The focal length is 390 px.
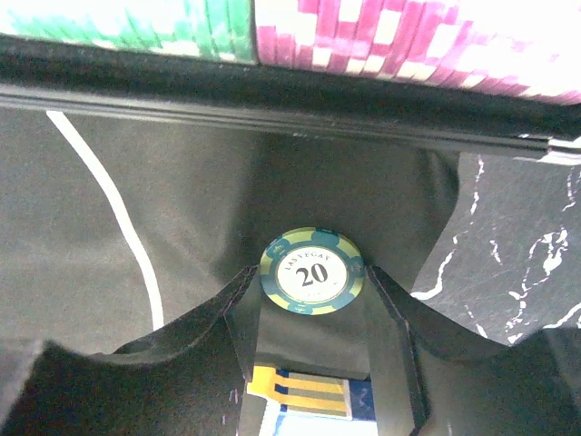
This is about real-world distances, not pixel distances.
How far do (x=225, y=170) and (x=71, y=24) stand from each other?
0.065 metres

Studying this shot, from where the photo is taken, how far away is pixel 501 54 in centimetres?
6.7

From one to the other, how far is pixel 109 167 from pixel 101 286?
54 mm

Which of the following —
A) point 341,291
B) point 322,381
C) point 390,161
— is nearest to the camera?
point 390,161

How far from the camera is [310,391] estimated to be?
0.566 feet

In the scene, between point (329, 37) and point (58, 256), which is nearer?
point (329, 37)

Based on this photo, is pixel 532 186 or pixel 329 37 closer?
pixel 329 37

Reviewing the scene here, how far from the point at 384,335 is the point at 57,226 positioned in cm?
12.1

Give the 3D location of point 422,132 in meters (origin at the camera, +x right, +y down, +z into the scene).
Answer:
(0.029, -0.019, 0.086)

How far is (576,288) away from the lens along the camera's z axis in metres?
0.149

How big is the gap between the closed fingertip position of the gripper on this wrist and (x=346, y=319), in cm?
3.0

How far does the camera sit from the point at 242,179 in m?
0.133

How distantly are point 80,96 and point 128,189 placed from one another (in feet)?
0.190

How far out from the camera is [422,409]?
0.070 m

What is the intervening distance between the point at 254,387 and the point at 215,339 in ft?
0.298

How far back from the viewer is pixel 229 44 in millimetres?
71

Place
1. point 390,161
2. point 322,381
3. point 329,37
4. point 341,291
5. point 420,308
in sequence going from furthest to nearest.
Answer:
point 322,381, point 341,291, point 390,161, point 420,308, point 329,37

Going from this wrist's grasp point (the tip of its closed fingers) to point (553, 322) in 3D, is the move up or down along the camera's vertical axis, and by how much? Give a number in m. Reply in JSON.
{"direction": "down", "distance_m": 0.025}

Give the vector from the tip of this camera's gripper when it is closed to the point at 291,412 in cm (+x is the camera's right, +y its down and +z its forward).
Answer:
(-0.8, 6.1, 1.5)

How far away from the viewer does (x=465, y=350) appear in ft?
0.223

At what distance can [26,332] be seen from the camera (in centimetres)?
17.8

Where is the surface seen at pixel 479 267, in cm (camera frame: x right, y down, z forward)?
(7.3, 1.9, 14.6)

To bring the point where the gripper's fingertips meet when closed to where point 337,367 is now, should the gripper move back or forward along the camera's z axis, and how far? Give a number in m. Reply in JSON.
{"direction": "forward", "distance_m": 0.030}

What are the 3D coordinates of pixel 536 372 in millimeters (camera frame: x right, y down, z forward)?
(25, 16, 38)

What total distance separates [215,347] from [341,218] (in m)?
0.067

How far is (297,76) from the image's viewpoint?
0.084 m
